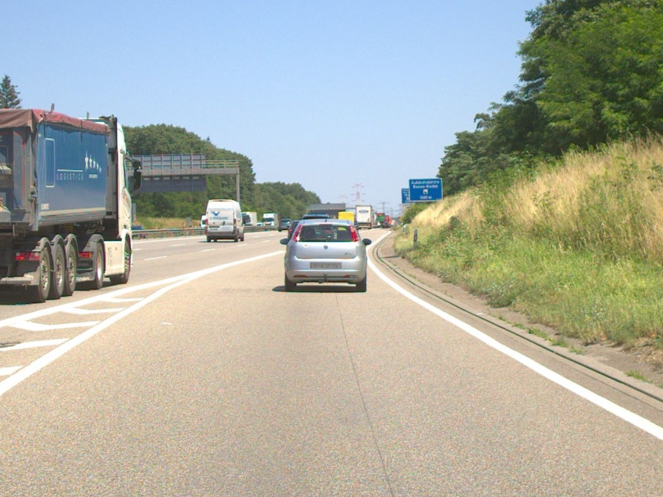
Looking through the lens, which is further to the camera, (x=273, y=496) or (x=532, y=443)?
(x=532, y=443)

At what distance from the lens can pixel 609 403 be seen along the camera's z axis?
13.7 metres

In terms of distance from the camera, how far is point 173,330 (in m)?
21.3

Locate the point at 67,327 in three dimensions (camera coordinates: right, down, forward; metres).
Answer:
(-3.15, 0.95, 21.14)

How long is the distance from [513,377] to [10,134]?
1487 centimetres

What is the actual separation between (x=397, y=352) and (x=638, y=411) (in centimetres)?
537

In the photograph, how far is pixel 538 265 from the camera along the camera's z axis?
1209 inches

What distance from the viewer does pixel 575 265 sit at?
28.3m

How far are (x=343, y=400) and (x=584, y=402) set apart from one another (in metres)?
1.87

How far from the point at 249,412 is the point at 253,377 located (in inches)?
99.9

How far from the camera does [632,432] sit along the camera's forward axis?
11.9 m

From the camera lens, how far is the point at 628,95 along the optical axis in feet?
173

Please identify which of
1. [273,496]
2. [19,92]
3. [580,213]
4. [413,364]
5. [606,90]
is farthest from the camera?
[606,90]

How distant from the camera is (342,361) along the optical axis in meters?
17.4

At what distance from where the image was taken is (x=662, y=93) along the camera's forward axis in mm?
45595

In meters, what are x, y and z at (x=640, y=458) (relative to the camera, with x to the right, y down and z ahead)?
(1.88, 1.27, 10.79)

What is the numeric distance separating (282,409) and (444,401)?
1.40m

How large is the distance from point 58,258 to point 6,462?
20.8m

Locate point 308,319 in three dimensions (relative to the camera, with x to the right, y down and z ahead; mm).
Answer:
(-311, 935, 23529)

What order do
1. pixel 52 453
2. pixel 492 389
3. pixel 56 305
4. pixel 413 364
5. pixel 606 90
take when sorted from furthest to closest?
pixel 606 90, pixel 56 305, pixel 413 364, pixel 492 389, pixel 52 453

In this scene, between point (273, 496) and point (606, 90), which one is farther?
point (606, 90)

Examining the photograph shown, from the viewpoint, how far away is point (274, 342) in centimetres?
1946

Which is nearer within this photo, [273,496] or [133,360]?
[273,496]
